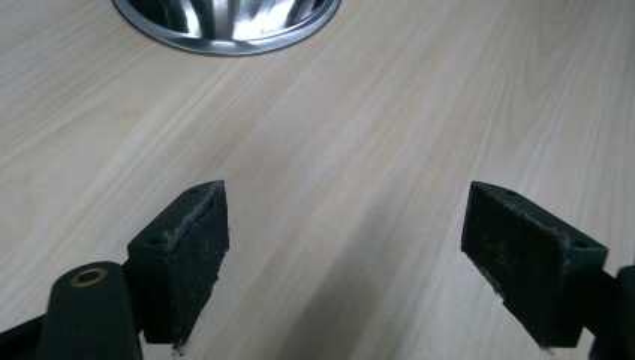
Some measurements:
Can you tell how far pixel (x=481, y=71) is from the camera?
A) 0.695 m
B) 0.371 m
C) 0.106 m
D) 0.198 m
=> D)
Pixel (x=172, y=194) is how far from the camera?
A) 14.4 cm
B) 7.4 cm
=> A)
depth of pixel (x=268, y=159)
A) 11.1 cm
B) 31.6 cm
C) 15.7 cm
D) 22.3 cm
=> C)
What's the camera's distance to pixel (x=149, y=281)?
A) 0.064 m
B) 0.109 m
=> A)
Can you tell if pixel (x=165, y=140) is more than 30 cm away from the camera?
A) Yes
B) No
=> B)
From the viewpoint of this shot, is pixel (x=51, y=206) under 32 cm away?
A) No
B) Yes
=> B)
